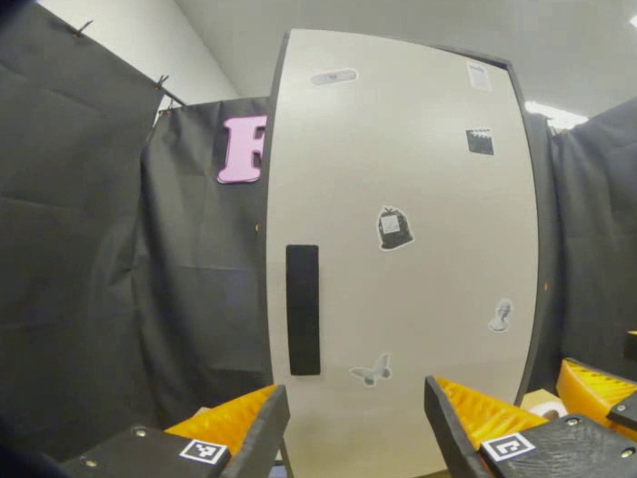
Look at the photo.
### camera to the spot at pixel (399, 291) distance pls
Give it in millimetres. Digits only.
328

### Could you work out the distance between the spot at pixel (462, 41) and the spot at pixel (325, 19)? Give it in millimetres. Digits only.
1110

### How far is the spot at pixel (295, 245) from the spot at pixel (563, 206)? Give it in millimetres. Digits only.
1136

### What distance separates the spot at pixel (462, 41) from the camera? Give it in millimetres. Digits only.
1602

### Work out whether the spot at pixel (295, 245) or the spot at pixel (563, 206) is the more distant one.
spot at pixel (563, 206)

### How far away from the viewer does the spot at pixel (325, 19) sit? Give it in millimetres. Digits only.
1628

### Camera distance of the spot at pixel (388, 387)? Give it in millimetres. Digits only.
321

### Estimate, in the real 3D scene, the distance from the spot at pixel (399, 291) to the spot at pixel (388, 387). Give it in millimetres. Digits only.
148

